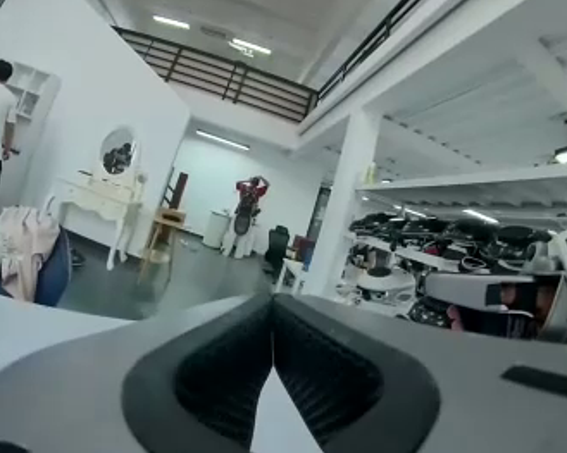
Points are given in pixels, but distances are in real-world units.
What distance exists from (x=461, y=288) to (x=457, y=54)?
1.73 meters

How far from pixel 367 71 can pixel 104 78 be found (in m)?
3.17

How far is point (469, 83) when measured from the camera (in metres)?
1.73

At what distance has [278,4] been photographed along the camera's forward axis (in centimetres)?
478.5

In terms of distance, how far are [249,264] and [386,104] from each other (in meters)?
3.67

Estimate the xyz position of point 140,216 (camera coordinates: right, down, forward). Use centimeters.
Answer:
(-168.5, -7.5, 283.2)

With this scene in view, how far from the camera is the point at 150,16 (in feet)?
18.50

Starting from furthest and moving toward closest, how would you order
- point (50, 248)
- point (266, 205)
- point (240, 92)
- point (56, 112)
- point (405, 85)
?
point (266, 205) > point (240, 92) > point (56, 112) > point (405, 85) > point (50, 248)

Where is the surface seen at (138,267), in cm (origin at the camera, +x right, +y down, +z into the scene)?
(-167.4, 53.6, 282.7)

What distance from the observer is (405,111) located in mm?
2601

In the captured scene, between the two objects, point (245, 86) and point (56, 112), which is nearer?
point (56, 112)

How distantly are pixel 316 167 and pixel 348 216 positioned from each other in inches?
141.91

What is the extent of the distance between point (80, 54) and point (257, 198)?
383.0 centimetres

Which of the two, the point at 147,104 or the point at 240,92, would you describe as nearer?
the point at 147,104

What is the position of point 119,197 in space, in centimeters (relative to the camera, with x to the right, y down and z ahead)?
(-179.0, -26.5, 253.2)

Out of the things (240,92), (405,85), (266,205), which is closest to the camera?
(405,85)

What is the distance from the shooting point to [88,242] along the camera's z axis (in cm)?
278.6

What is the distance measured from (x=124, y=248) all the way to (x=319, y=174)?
429.9 centimetres

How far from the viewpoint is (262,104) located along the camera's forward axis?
179.55 inches

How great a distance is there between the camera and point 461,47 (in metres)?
1.15

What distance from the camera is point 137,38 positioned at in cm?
383.2

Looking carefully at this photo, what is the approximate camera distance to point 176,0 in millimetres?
5128

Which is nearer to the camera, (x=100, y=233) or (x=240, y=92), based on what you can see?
(x=100, y=233)
